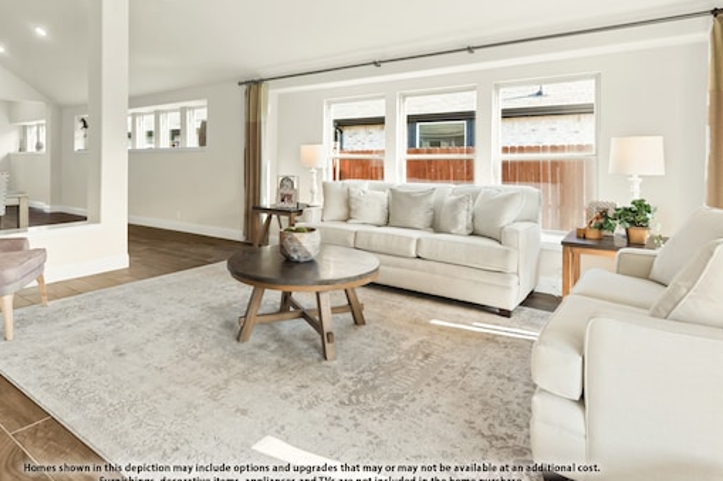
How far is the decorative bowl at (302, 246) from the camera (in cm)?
282.2
